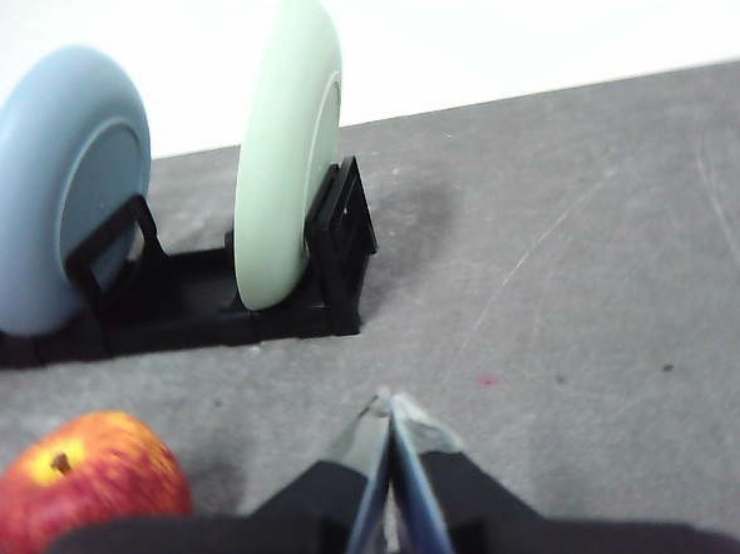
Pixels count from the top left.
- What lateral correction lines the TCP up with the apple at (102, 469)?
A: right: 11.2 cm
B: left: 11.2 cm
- B: left: 11.2 cm
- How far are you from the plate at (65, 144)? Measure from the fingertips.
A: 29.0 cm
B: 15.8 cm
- A: 29.0 cm
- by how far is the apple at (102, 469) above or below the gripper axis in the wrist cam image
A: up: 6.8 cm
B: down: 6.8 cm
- B: down: 6.8 cm
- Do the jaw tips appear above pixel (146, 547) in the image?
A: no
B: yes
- B: yes
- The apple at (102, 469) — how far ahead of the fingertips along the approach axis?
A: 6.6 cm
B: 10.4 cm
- A: 6.6 cm
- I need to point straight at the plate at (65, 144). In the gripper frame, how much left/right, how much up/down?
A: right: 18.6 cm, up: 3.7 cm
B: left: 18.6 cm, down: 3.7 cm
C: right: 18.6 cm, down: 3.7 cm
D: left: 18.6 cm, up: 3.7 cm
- D: left: 18.6 cm, up: 3.7 cm
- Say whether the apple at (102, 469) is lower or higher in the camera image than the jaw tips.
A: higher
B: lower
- B: lower
